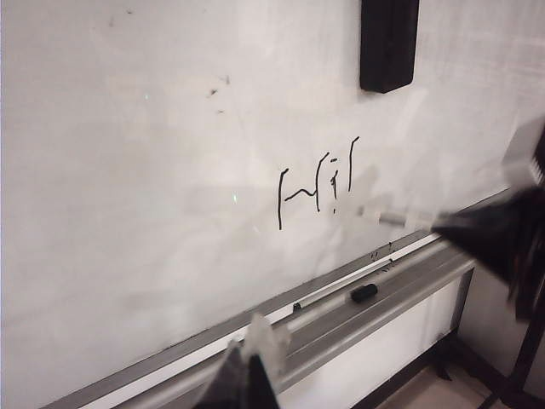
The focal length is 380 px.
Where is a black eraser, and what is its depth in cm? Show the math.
Location: (389, 43)
Edges: (359, 46), (415, 47)
Apparent span = √((415 - 359)² + (47 - 46)²) = 56 px
Actual span ≈ 5.3 cm
Depth = focal length × actual span / apparent span = 380 × 5.3 / 56 = 36.0 cm
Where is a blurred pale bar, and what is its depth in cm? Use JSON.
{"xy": [393, 218], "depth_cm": 41.6}
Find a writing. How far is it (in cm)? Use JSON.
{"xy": [316, 187], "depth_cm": 39.9}
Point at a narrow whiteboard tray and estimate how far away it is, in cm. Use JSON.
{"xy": [375, 308], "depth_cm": 46.9}
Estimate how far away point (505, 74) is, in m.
0.551
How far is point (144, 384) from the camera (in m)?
0.348
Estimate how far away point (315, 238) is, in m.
0.430
